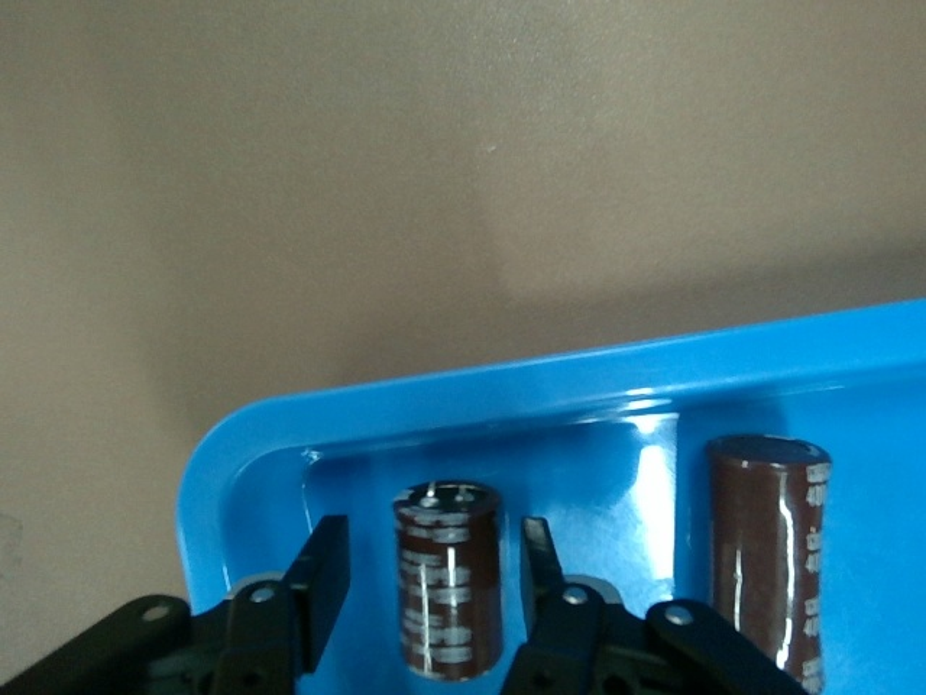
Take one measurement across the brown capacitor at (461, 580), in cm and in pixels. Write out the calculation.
True span ≈ 2.6 cm
Edge pixels: (398, 582), (500, 580)
Span in the image = √((500 − 398)² + (582 − 580)²) = 102 px
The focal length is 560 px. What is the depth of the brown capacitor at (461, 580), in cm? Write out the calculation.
Depth = focal length × true span ÷ span in the image = 560 × 2.6 ÷ 102 = 14.3 cm
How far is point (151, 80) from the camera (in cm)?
17.0
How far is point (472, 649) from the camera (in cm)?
14.1
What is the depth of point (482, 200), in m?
0.163
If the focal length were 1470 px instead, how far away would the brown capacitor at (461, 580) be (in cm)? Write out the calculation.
Depth = focal length × true span ÷ span in the image = 1470 × 2.6 ÷ 102 = 37.5 cm
